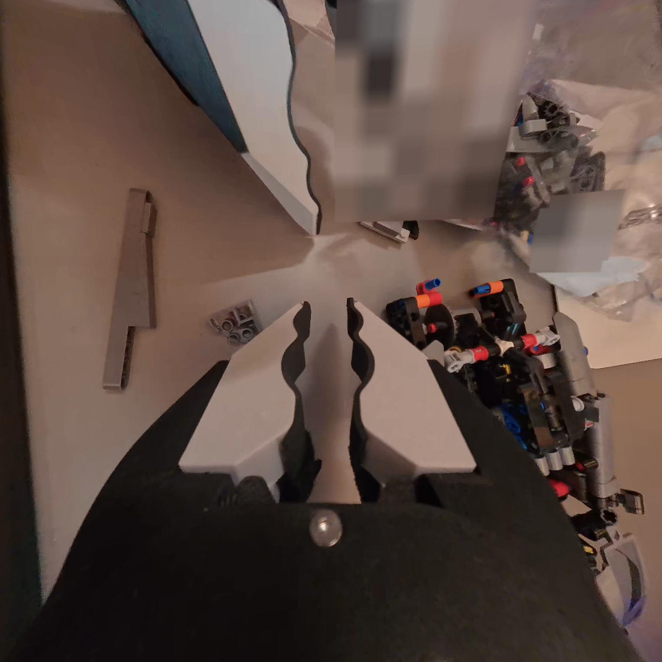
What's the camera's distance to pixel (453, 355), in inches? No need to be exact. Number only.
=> 5
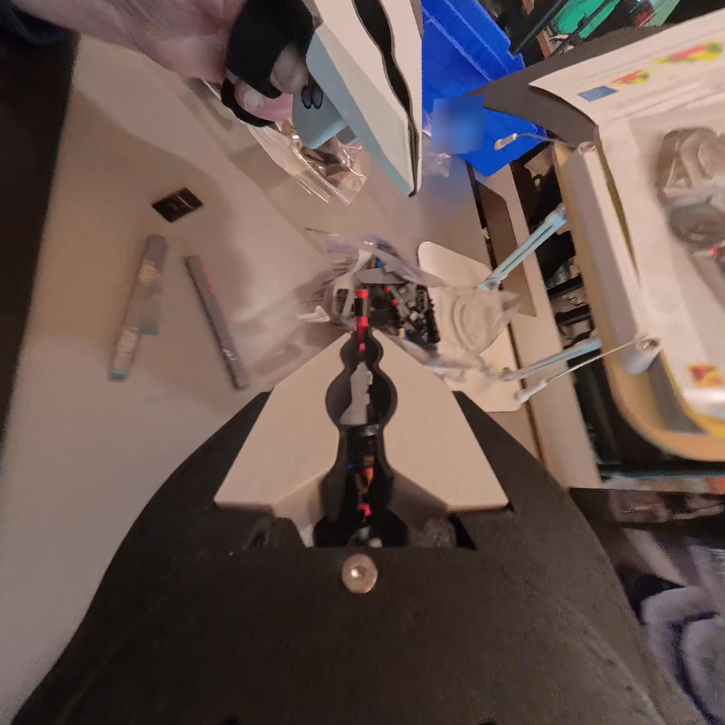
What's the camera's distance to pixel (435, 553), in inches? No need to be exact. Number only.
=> 2
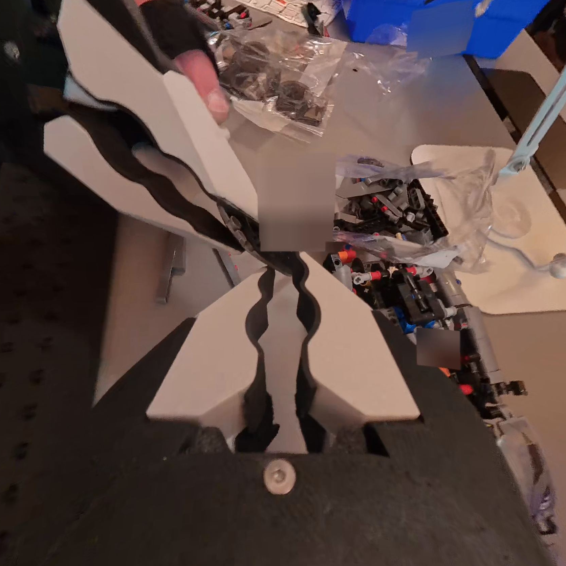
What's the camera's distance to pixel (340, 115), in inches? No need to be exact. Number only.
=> 14
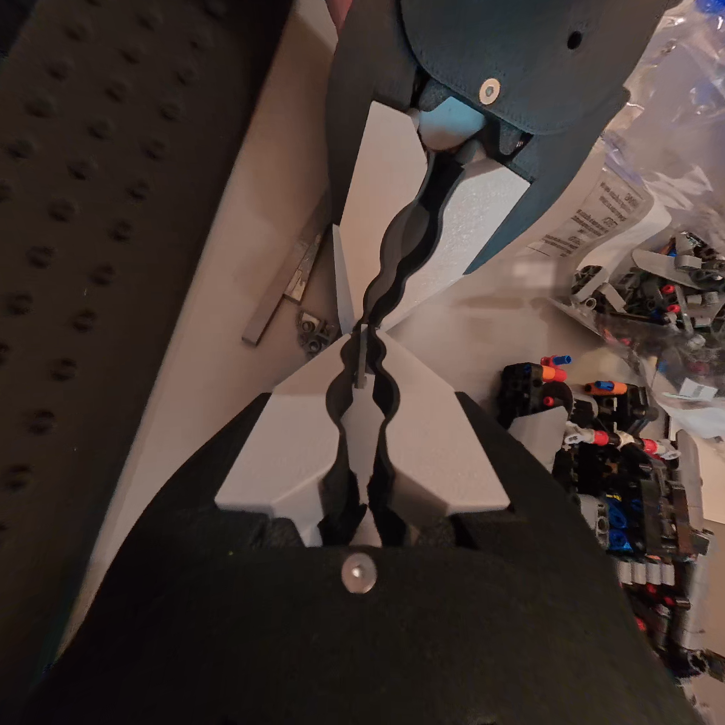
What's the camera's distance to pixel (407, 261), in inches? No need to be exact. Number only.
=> 6
